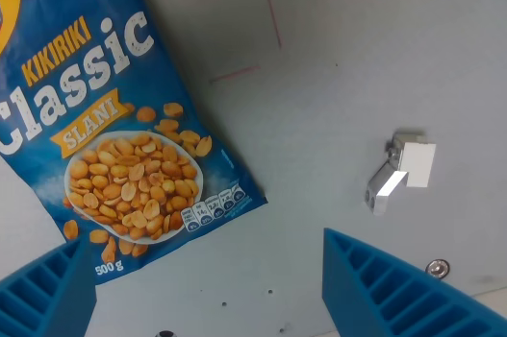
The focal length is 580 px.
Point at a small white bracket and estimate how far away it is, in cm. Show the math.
Pixel: (401, 168)
Edge pixels: (382, 164), (428, 186)
Apparent span = sqrt((428 - 382)^2 + (186 - 164)^2) = 51 px
True span ≈ 3.2 cm
Distance from the camera = focal length * true span / apparent span = 580 * 3.2 / 51 = 36.4 cm
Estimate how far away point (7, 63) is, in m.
0.339
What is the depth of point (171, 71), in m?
0.331
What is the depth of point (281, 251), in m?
0.423
